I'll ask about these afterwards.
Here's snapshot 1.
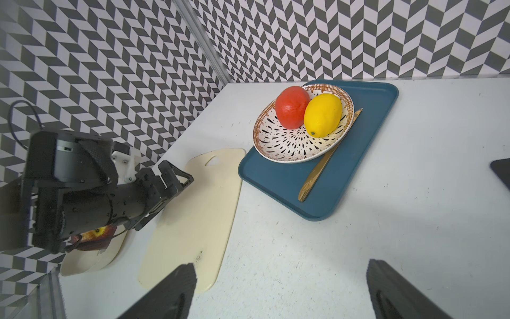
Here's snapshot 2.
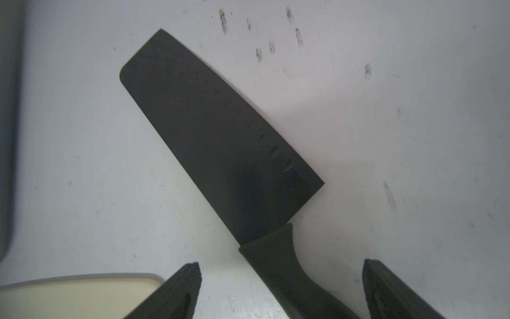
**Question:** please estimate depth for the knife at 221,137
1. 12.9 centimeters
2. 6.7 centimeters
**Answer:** 1

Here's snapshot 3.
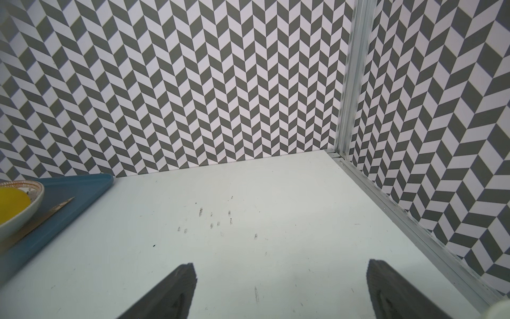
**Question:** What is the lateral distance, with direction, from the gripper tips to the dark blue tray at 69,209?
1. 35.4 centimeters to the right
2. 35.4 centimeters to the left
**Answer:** 2

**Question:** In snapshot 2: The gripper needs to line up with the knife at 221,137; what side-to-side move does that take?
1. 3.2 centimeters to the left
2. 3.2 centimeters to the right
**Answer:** 1

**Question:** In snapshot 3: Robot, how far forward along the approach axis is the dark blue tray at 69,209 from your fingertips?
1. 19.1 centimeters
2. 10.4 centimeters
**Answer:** 1

